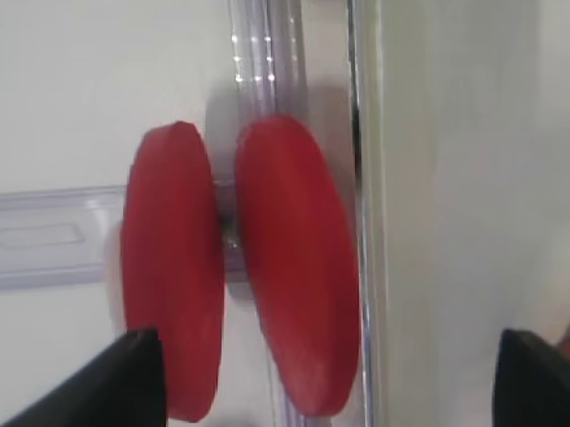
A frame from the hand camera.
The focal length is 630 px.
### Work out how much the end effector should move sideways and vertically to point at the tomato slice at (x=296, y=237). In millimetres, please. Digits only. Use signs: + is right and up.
[-8, 10]

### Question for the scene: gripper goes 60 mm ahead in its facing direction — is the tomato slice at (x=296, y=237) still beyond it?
Nope.

